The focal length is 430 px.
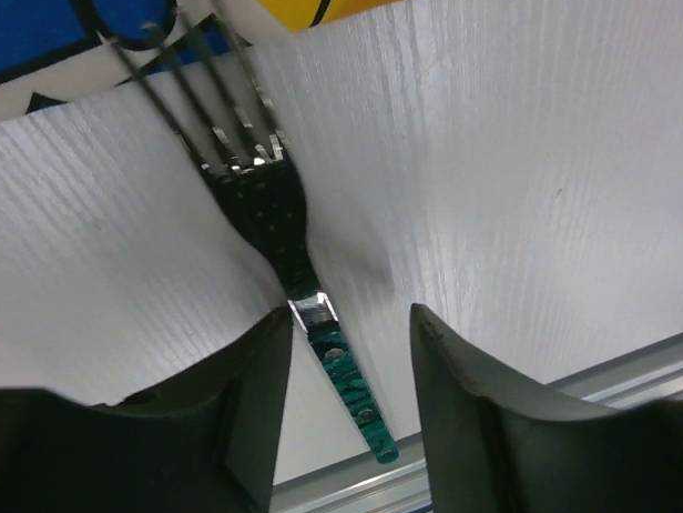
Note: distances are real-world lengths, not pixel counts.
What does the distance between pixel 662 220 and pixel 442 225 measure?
0.325ft

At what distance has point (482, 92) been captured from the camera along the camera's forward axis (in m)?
0.12

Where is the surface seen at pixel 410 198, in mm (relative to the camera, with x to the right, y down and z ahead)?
(21, -17, 130)

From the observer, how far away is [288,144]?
0.361 feet

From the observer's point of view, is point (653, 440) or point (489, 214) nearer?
point (653, 440)

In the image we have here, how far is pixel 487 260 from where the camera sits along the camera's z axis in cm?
15.7

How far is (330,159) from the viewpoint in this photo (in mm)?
115

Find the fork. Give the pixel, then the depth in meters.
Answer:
(268, 203), 0.119 meters

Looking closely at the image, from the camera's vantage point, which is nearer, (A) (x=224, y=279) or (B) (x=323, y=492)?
(A) (x=224, y=279)

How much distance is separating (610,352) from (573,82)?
16.6 centimetres

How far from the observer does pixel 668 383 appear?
0.882 ft

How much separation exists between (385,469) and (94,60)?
23.2cm

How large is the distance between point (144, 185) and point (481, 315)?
13.4 cm

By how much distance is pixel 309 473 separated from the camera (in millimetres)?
227

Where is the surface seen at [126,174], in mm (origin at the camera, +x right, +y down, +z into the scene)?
(-51, -20, 104)

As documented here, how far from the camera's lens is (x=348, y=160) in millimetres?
117

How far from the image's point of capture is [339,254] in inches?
5.37

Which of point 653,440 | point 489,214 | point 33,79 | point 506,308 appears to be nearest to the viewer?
point 653,440
